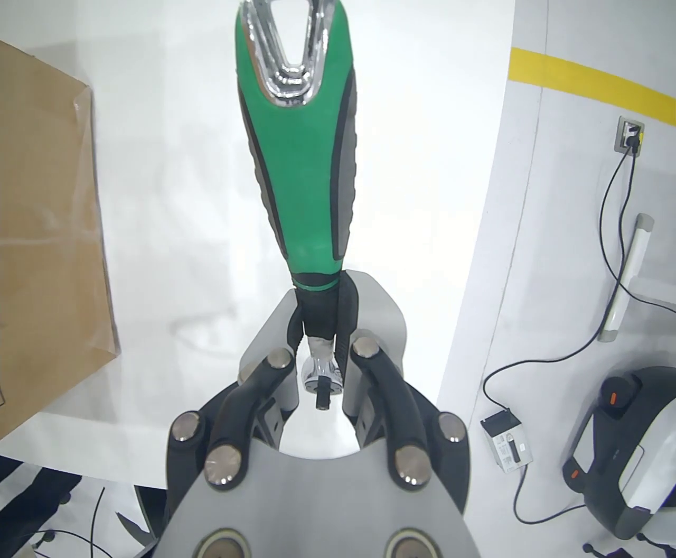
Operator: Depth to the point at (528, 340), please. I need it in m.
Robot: About 0.88 m
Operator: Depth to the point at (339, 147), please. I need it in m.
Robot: About 0.06 m
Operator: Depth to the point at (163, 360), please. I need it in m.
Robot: About 0.24 m
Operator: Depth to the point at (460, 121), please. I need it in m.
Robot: About 0.19 m
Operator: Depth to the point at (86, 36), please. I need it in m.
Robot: About 0.17 m
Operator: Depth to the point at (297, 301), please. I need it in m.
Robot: About 0.11 m
